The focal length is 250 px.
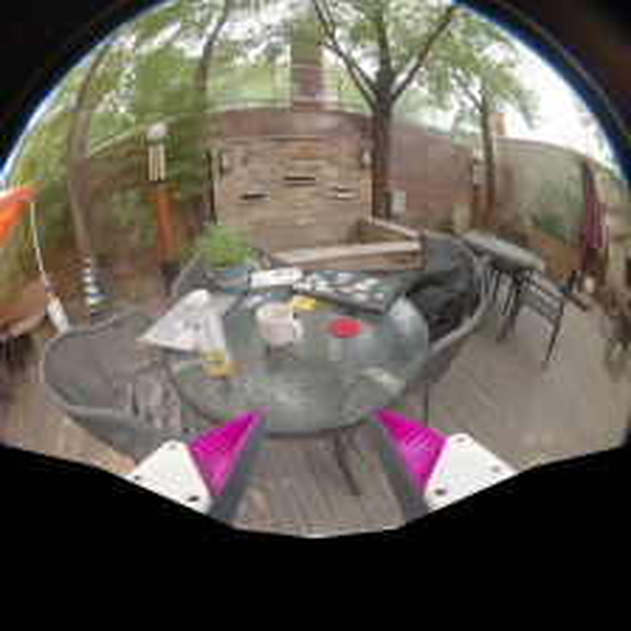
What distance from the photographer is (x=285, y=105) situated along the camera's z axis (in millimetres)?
2620

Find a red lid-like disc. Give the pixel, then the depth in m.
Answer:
[345, 330], 0.706 m

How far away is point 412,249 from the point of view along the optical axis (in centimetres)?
267.7

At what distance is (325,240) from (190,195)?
221.2cm

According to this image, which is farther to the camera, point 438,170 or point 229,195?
point 438,170

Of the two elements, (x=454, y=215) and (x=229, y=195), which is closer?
(x=229, y=195)

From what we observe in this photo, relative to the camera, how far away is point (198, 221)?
9.877 feet

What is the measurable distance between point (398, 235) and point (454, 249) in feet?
8.35

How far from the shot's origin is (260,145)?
9.263ft

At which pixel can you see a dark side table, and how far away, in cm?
(511, 260), 142.2 cm

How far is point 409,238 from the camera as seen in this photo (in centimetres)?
297.5

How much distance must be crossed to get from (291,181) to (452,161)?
3452 mm

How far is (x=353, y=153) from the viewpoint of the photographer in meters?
3.28

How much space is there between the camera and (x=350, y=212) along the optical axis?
3.76 m

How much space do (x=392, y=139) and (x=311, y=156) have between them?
152.9 cm

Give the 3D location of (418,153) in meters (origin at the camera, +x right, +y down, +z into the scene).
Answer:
(1.860, -2.952, 3.511)

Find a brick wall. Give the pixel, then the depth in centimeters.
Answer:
(297, 176), 322.1 centimeters

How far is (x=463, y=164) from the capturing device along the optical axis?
3.87 m

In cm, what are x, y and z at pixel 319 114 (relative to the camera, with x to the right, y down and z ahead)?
(4.1, -308.3, 283.7)

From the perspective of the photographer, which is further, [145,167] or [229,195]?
[229,195]

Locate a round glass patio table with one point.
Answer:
(283, 390)
